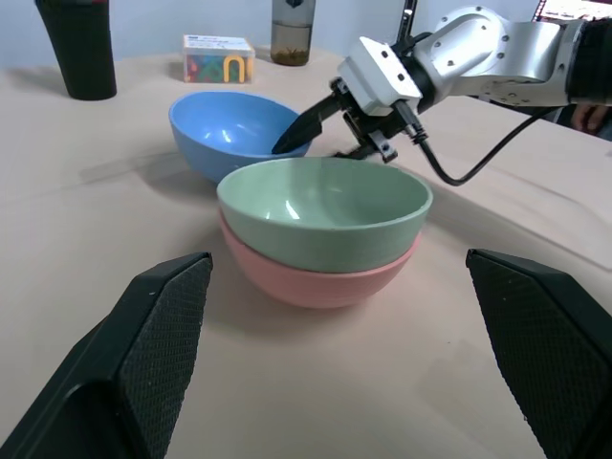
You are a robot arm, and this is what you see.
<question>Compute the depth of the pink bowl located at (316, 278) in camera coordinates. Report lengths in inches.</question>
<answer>Around 7.8 inches.</answer>
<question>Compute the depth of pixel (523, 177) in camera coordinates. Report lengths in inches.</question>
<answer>Around 17.9 inches.</answer>
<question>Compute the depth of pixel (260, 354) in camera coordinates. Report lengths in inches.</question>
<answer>Around 8.7 inches.</answer>
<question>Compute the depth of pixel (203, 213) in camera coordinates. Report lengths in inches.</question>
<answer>Around 12.8 inches.</answer>
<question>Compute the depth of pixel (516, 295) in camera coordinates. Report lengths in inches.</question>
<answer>Around 3.2 inches.</answer>
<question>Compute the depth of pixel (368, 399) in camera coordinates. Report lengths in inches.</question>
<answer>Around 8.1 inches.</answer>
